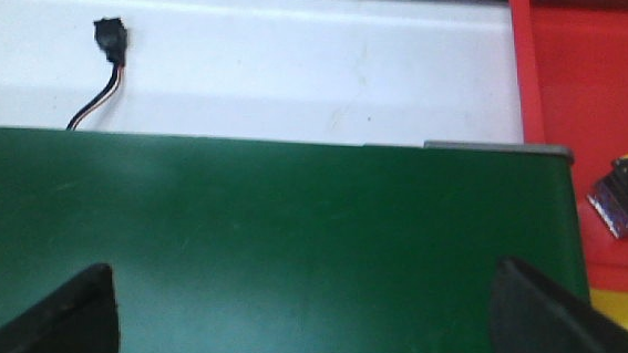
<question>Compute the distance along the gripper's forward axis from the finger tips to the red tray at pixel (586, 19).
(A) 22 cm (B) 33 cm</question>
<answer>(B)</answer>
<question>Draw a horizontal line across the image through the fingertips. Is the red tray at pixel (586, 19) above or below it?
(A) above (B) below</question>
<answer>(A)</answer>
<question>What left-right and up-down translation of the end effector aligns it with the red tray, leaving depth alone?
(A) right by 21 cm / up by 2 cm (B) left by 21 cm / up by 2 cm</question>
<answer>(A)</answer>
